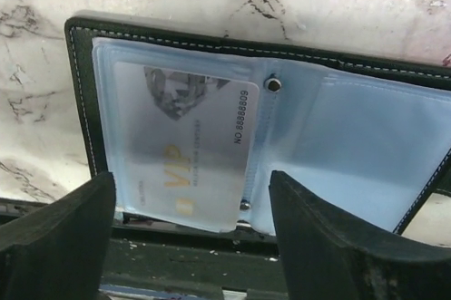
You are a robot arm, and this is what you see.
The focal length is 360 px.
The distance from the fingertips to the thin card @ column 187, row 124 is 2 cm.
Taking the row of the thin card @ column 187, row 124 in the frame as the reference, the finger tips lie below it.
